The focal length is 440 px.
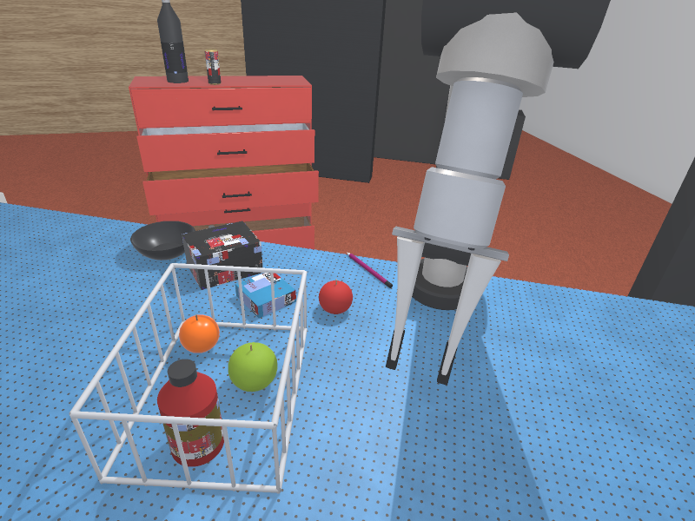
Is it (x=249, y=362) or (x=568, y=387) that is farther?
(x=568, y=387)

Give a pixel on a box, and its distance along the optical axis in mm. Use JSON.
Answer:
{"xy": [262, 295], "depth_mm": 782}

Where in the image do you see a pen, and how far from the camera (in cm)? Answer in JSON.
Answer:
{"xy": [370, 270], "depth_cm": 90.2}

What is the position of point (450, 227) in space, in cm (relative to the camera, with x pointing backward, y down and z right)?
(-33.2, -2.5, 7.7)

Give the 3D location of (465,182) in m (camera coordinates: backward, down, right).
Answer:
(-0.324, -0.057, 0.086)

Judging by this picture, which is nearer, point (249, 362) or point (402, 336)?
point (402, 336)

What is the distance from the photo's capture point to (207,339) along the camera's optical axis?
2.202 ft

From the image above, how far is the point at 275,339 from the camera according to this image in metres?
0.731

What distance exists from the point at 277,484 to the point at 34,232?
2.778 feet

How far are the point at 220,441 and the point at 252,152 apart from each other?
1.582 m

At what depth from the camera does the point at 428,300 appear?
811mm

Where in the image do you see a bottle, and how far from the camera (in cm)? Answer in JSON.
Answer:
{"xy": [191, 402], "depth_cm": 49.1}

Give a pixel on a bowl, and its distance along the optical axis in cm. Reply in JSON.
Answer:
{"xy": [161, 240], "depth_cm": 96.1}

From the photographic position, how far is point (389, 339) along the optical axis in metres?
0.744

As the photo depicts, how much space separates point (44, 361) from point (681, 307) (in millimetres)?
1123

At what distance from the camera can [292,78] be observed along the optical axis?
2.072 m

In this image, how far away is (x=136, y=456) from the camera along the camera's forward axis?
1.587ft

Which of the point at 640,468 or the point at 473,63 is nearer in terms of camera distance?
the point at 473,63

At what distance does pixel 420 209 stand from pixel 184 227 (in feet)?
2.435

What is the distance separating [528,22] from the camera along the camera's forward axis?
0.284 m

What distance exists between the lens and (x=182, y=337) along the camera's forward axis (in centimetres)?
66.9
